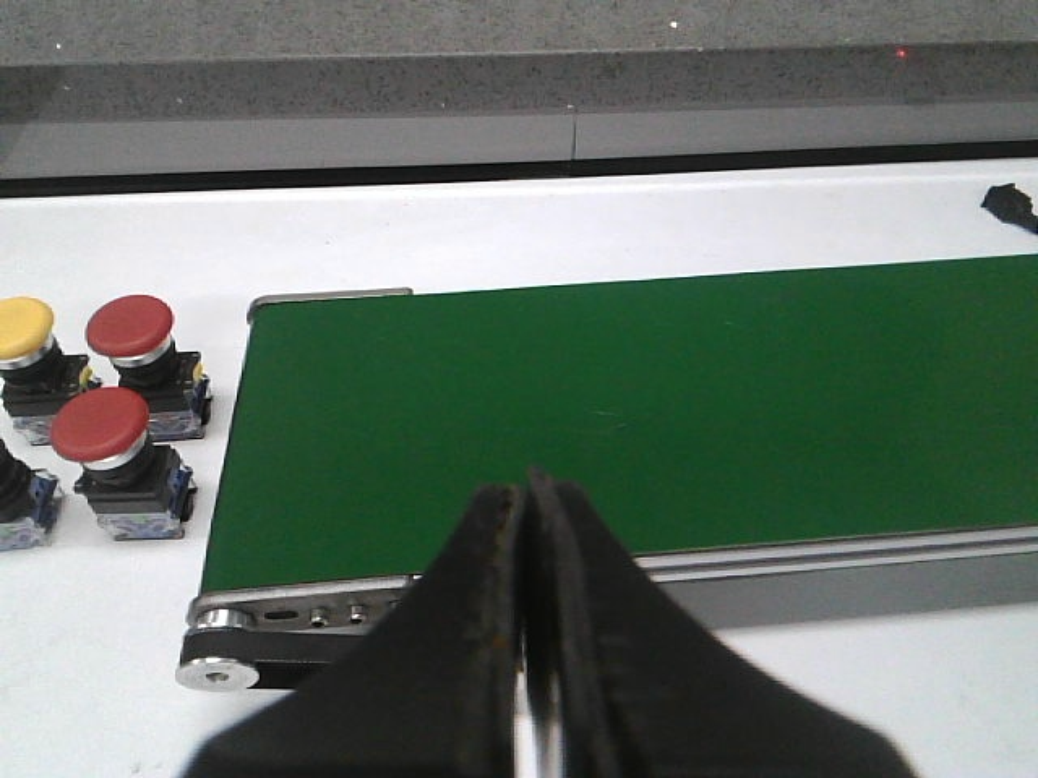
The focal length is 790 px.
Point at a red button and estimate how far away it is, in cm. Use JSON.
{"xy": [132, 324], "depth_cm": 36.8}
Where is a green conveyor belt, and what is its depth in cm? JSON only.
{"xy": [787, 406], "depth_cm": 34.4}
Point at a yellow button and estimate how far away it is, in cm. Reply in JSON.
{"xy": [26, 316], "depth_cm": 37.1}
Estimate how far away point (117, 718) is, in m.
0.321
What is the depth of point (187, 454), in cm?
40.9
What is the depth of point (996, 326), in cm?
37.6
